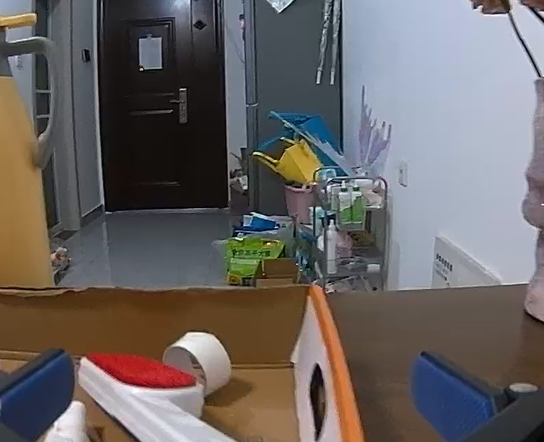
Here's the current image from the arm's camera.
Input: Can you tell me whether pixel (x=93, y=83) or the grey cabinet located at (x=295, y=91) is closer to the camera? Answer in a sentence.
Output: The grey cabinet located at (x=295, y=91) sits closer.
Input: distance camera the dark door located at (x=163, y=97)
No need to be exact. Answer in a sentence.
Output: It's about 15 ft away.
Input: Given 2.4 ft, is pixel (x=42, y=42) nearer the camera than that? (yes/no)
Output: Yes
